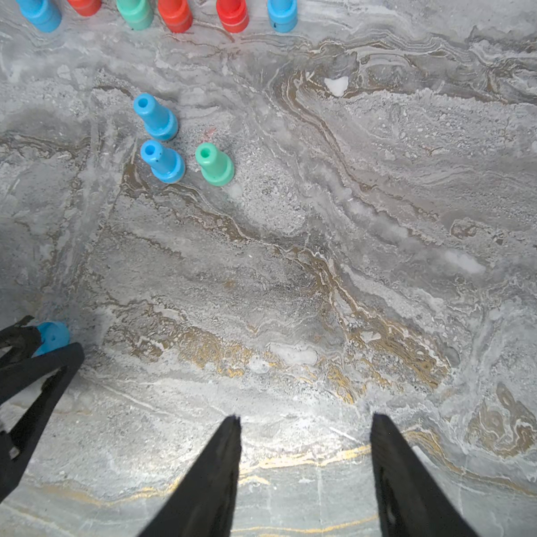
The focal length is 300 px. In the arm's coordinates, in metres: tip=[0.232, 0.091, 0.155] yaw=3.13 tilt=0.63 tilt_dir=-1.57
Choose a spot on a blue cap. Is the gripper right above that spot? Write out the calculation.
Blue cap: at (165, 161)
Where the gripper would land: (312, 364)
Gap right in the picture: about -0.116 m
Gap up in the picture: about 0.147 m
Picture right, in the arm's axes = (cos(yaw), sin(yaw)) = (cos(3.13), sin(3.13)) = (-1.000, 0.012)
Picture up, in the arm's axes = (-sin(yaw), cos(yaw)) = (-0.012, -1.000)
Move = gap right * picture right + gap up * picture up = -0.116 * (-1.000, 0.012) + 0.147 * (-0.012, -1.000) = (0.114, -0.148) m
Goal = tip + move = (0.232, 0.091) + (0.114, -0.148) = (0.346, -0.057) m
Distance to move = sqrt(0.114^2 + (-0.148)^2) = 0.187 m
Lined up (within 0.02 m)? 0.187 >= 0.02, so no
